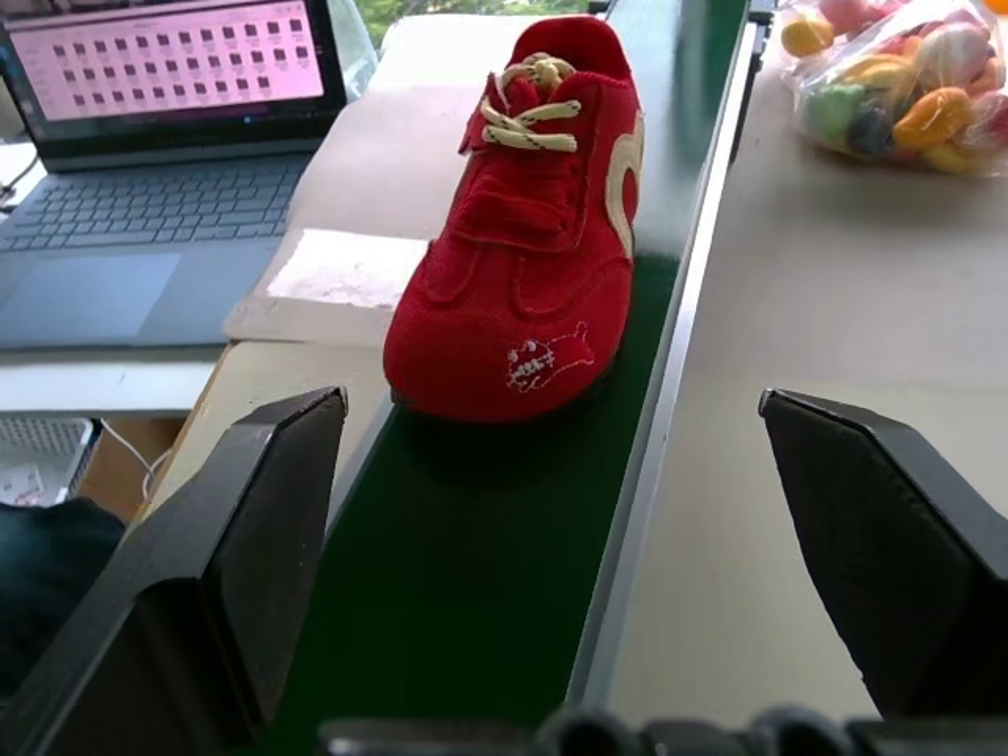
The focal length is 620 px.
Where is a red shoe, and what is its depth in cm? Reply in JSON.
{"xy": [509, 322], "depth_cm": 17.1}
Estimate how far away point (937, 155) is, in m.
0.33
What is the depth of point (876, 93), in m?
0.33
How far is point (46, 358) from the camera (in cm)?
40.8
